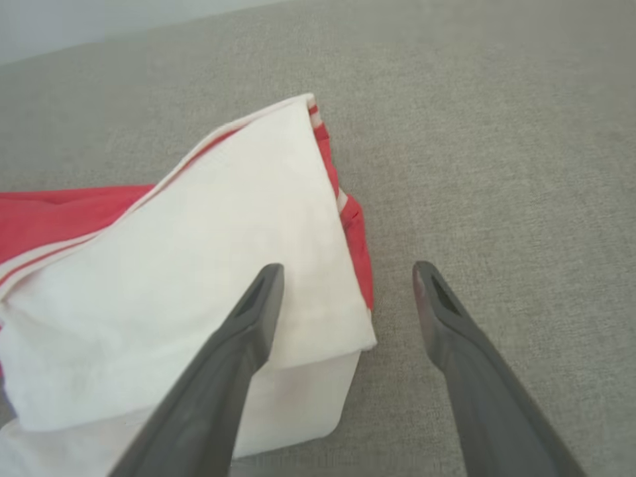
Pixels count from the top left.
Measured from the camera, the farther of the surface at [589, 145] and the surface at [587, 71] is the surface at [587, 71].
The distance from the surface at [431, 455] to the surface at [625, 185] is 175 mm.
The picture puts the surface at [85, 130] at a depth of 246 mm.
